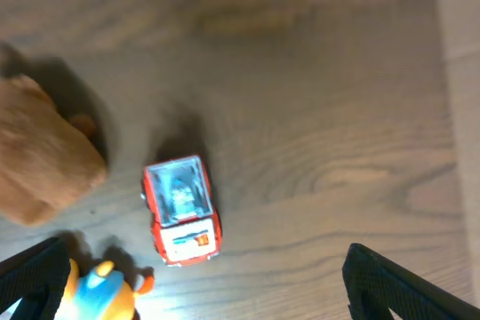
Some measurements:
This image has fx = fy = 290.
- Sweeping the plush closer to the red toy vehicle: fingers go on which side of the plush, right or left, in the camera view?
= left
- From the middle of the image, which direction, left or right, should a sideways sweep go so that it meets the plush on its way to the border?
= left
